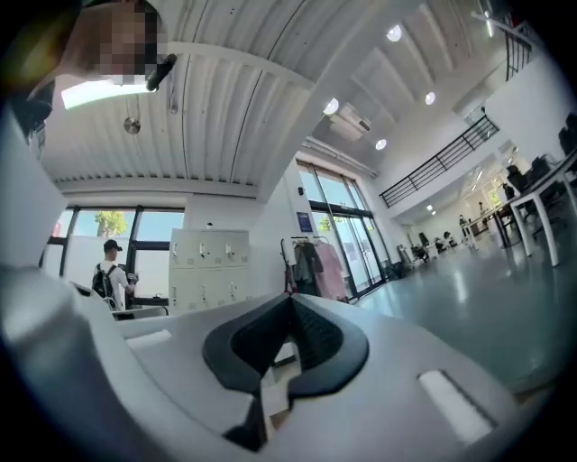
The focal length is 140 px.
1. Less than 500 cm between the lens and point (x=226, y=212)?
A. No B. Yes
B
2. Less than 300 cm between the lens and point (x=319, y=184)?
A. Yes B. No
B
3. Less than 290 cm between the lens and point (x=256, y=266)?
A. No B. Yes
B
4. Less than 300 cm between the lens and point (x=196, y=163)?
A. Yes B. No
A
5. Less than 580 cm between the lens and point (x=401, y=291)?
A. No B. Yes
B
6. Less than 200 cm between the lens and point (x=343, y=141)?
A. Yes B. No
B
